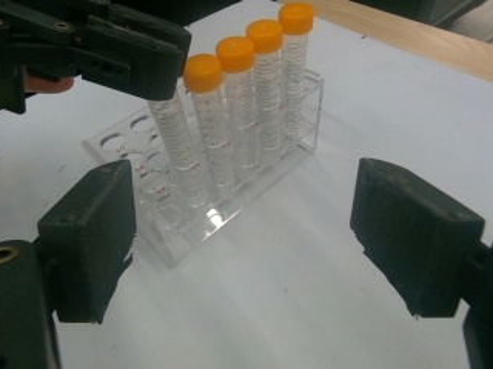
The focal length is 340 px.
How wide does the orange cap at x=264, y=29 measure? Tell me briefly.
Roughly 1.8 centimeters.

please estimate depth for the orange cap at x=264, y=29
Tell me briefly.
I'd estimate 18.7 centimeters.

